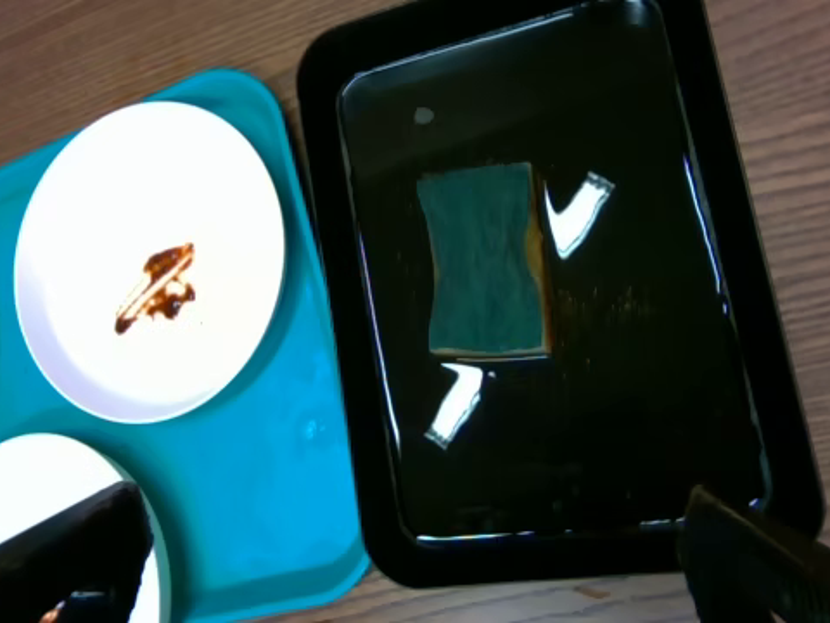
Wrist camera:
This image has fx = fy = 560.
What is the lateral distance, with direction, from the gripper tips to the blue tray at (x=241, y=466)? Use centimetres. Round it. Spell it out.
Left: ten centimetres.
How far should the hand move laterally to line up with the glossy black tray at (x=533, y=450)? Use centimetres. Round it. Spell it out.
Right: six centimetres.
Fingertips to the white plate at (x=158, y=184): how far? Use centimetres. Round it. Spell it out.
Thirty-one centimetres.
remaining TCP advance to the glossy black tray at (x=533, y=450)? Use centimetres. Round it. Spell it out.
Fifteen centimetres.
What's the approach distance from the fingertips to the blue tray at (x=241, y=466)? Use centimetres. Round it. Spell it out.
Eighteen centimetres.
